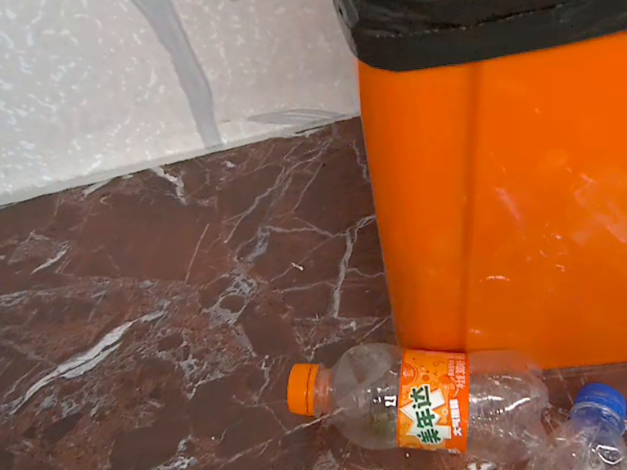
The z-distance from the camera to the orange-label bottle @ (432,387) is 32.5 cm.
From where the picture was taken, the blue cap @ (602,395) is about 34.5 cm away.
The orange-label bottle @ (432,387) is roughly 4.1 cm across.
